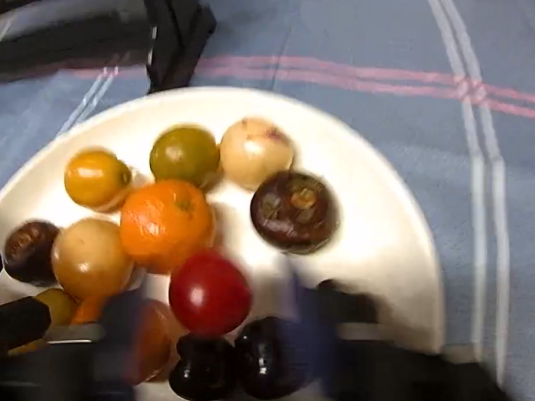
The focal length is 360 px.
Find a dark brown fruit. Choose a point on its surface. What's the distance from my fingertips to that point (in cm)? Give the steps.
Where the fingertips would meet: at (223, 272), depth ≈ 12.9 cm
Dark brown fruit: at (291, 208), depth ≈ 16.5 cm
Forward = object depth - fingertip depth = 16.5 - 12.9 = 3.6 cm
Right of the fingertips ≈ 3.2 cm
Down from the fingertips ≈ -2.0 cm
Total distance = sqrt(forward^2 + right^2 + down^2) = sqrt(3.6^2 + 3.2^2 + (-2.0)^2) = 5.2 cm
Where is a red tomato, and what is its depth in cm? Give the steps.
Pixel: (210, 293)
Opposite edges: (180, 322), (238, 269)
Span in the image = sqrt((238 - 180)^2 + (322 - 269)^2) = 79 px
Real span ≈ 3.1 cm
Depth = focal length * real span / span in the image = 360 * 3.1 / 79 = 14.1 cm
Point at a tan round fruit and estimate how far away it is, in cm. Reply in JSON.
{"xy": [92, 264], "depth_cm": 16.3}
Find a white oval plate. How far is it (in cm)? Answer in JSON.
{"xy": [379, 251], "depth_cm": 14.8}
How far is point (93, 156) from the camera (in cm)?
20.0
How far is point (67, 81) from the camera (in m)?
0.336
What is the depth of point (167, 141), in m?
0.194
